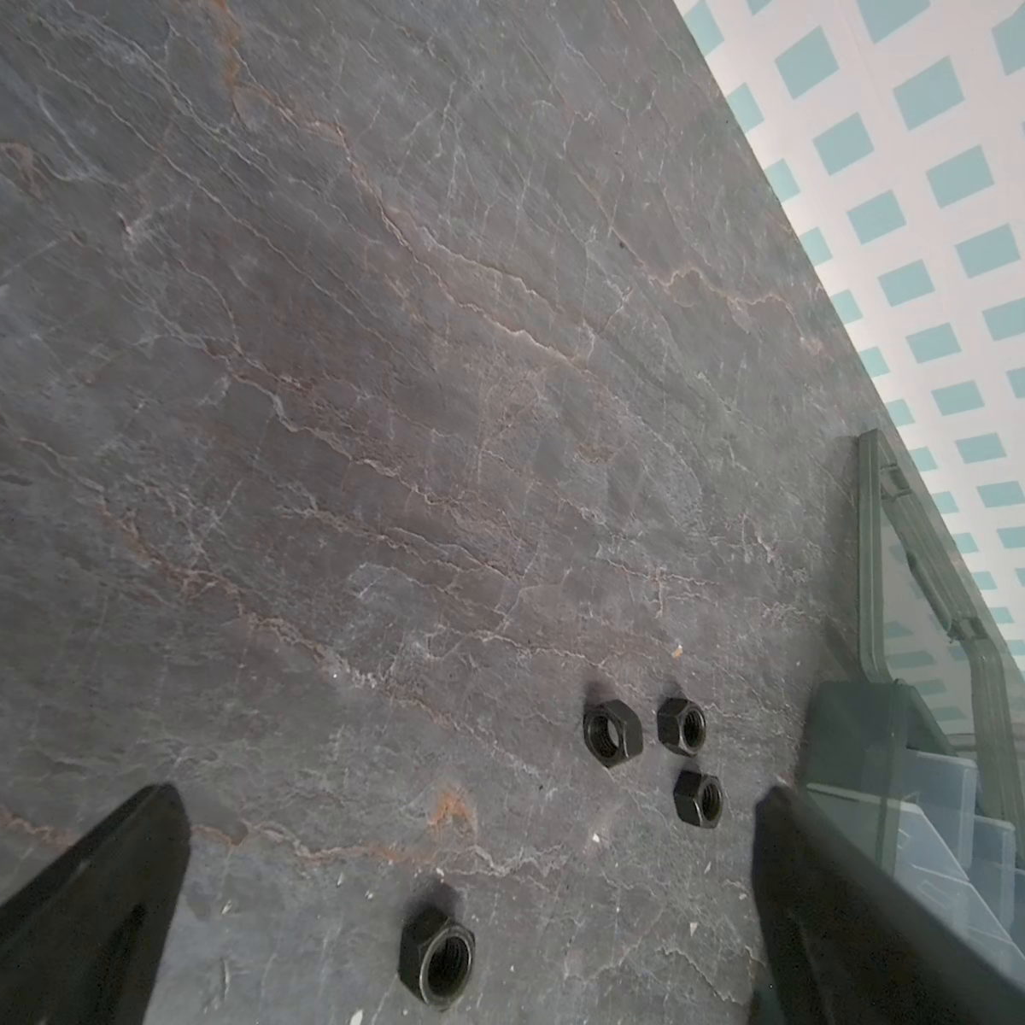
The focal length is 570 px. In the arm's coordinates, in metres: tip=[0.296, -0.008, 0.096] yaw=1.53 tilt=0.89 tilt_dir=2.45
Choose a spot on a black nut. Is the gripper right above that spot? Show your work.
Black nut: at (436, 941)
Spot straight below the gripper: (273, 740)
Error right in the picture ≈ 0.048 m
Error up in the picture ≈ -0.056 m
Picture right, in the arm's axes = (cos(yaw), sin(yaw)) = (cos(1.53), sin(1.53)) = (0.041, 0.999)
Picture up, in the arm's axes = (-sin(yaw), cos(yaw)) = (-0.999, 0.041)
Move = error right × picture right + error up × picture up = 0.048 × (0.041, 0.999) + (-0.056) × (-0.999, 0.041) = (0.058, 0.046) m
Target = tip + move = (0.296, -0.008) + (0.058, 0.046) = (0.354, 0.038) m
Length of the move = √(0.058² + 0.046²) = 0.074 m
Lined up (within 0.02 m)? 0.074 ≥ 0.02, so no
